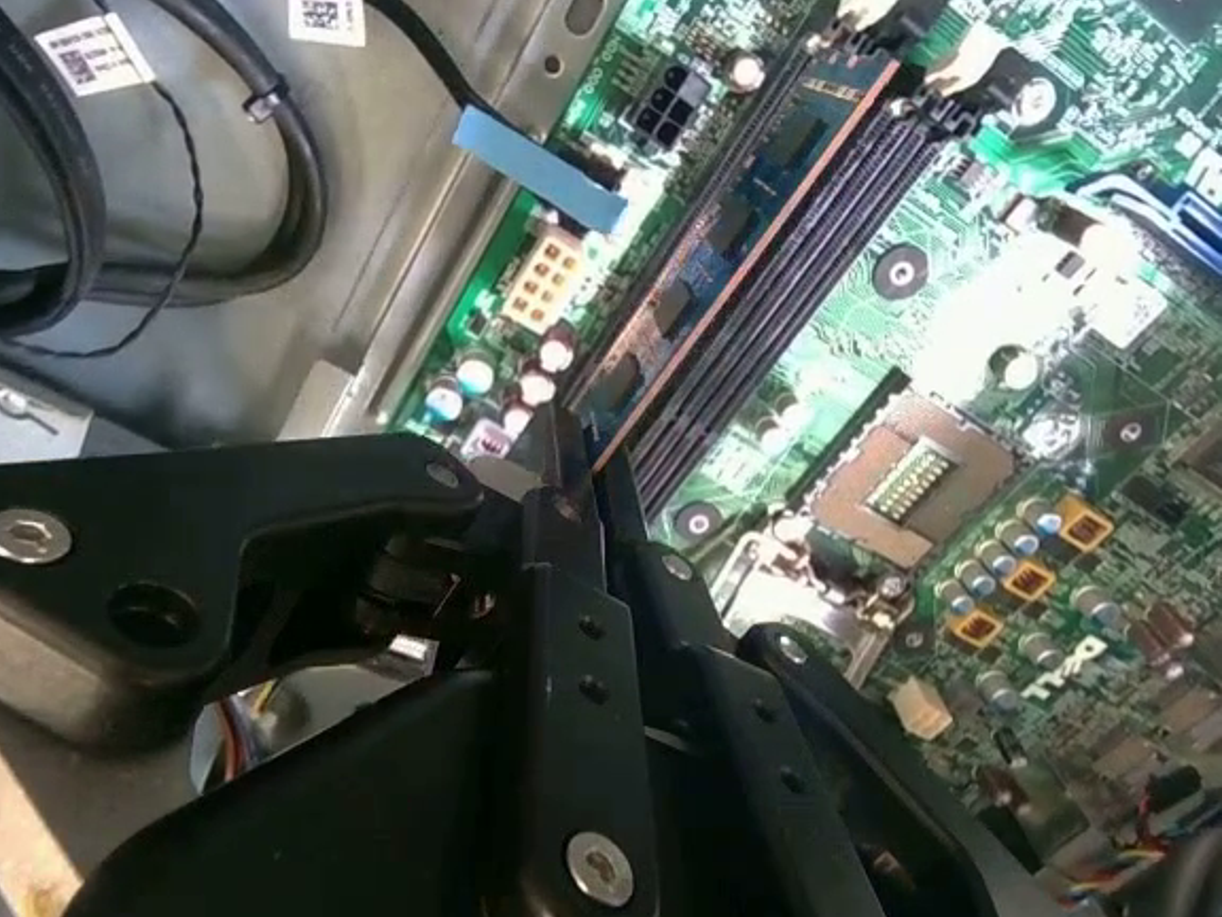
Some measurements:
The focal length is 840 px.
The width across the processor socket works out to 0.039 meters.
The camera is separated from the ram by 0.158 meters.
